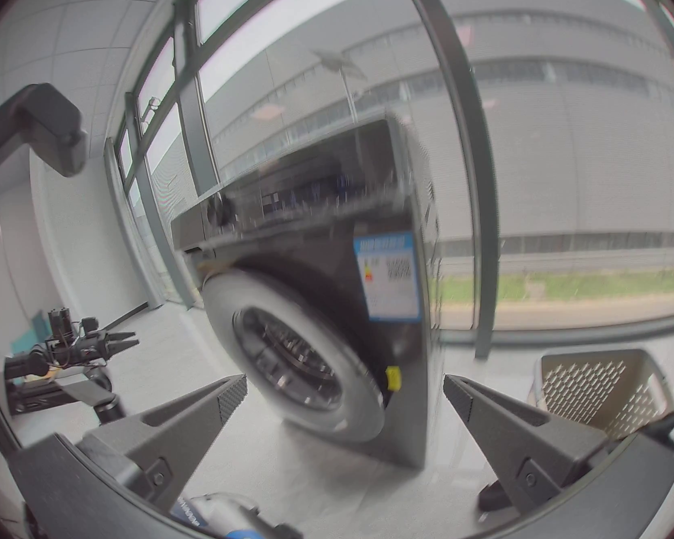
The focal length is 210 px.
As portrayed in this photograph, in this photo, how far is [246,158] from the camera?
1.071 m

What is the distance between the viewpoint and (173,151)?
1368 millimetres

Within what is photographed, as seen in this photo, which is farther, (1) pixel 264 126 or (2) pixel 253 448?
(1) pixel 264 126

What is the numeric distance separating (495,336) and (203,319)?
7.780 feet

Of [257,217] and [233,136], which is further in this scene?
[233,136]

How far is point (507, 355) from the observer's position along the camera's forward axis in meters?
0.713

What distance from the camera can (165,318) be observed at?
221.9cm

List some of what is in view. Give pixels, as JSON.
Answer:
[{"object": "basket", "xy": [599, 385]}]

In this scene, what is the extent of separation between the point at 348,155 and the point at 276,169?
102 millimetres

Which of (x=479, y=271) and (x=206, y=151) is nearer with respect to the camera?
(x=479, y=271)

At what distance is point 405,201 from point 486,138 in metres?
0.554

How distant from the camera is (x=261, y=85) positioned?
842 mm

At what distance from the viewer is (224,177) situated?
122.4 centimetres

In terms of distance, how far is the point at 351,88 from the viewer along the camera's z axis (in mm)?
685

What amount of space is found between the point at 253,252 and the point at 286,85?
0.967 m

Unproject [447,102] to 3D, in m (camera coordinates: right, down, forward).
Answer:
(0.384, -0.588, 0.564)

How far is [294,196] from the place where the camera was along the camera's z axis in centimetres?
24.2

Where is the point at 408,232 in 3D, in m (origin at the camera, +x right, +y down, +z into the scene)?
(0.072, -0.038, 0.205)
